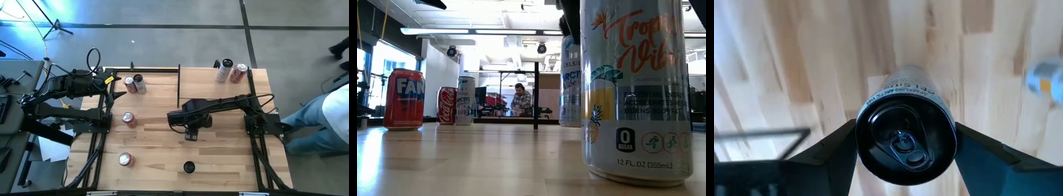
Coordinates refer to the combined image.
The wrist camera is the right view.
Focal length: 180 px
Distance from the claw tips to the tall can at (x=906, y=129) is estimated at 0.019 meters.
